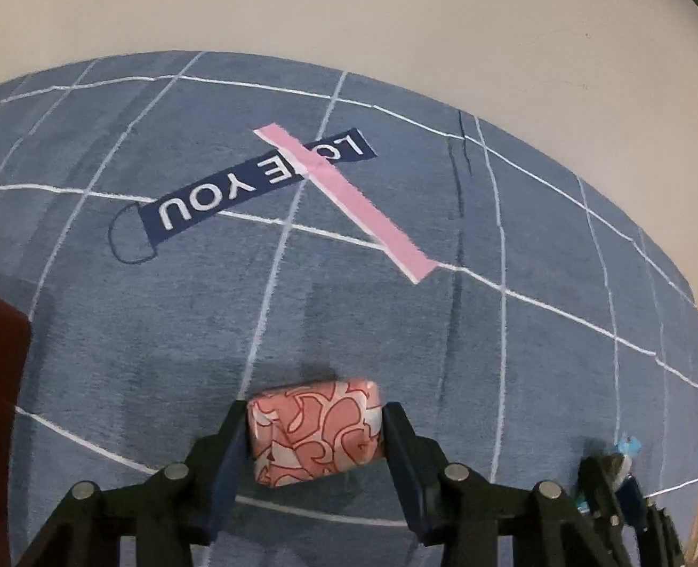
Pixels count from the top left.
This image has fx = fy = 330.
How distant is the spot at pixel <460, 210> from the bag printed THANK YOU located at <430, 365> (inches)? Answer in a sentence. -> I can't tell, because I don't see any bag printed THANK YOU.
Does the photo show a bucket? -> no
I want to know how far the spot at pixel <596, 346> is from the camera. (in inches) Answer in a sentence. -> The z-distance from the camera to the spot at pixel <596, 346> is 7.2 inches.
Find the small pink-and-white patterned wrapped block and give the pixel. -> <317, 433>
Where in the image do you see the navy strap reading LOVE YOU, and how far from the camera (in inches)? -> <263, 182>, 6.6 inches
